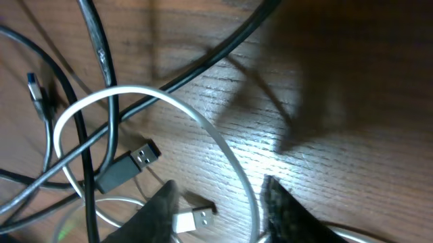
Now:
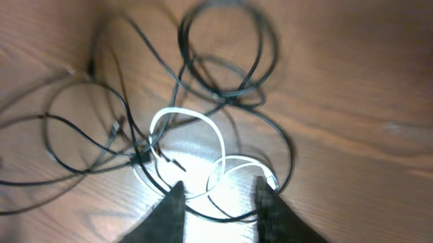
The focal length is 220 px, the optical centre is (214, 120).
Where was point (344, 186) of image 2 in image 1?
out of view
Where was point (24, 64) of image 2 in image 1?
out of view
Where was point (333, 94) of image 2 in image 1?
out of view
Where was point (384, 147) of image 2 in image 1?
out of view
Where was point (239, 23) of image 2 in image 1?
out of view
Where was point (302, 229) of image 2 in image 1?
on the gripper
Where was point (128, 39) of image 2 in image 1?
out of view
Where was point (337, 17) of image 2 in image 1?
out of view
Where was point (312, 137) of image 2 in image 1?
out of view
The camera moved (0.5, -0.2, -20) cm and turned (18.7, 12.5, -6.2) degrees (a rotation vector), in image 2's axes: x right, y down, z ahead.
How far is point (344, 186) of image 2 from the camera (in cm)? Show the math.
In image 1: out of view, so can't triangulate
Depth by eye: about 27.7 cm
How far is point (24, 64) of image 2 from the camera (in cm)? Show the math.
In image 1: out of view, so can't triangulate
Depth by eye: about 35.0 cm
